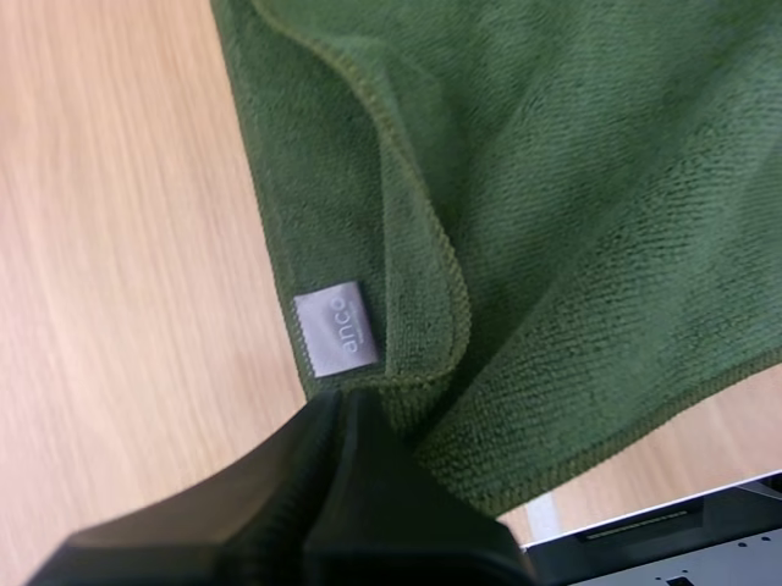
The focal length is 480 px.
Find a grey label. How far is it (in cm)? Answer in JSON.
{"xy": [336, 329], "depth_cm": 18.0}
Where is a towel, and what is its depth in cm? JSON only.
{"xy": [550, 184], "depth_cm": 19.1}
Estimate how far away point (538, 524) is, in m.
0.19
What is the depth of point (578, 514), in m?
0.19
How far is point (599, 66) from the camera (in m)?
0.20
